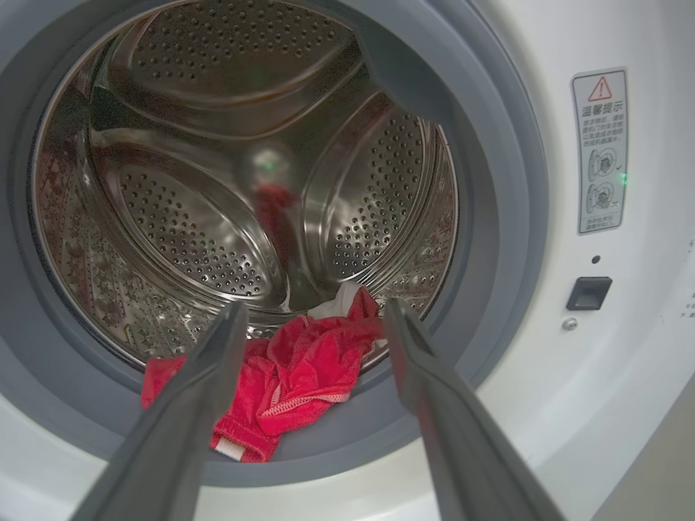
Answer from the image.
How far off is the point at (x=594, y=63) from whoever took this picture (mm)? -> 158 mm
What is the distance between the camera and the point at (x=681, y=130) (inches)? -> 6.7 in
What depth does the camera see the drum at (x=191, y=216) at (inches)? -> 20.0 in
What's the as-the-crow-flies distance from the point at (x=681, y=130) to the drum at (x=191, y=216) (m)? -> 0.514 m
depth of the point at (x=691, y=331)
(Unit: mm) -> 222 mm
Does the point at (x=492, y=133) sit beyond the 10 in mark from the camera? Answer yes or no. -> No
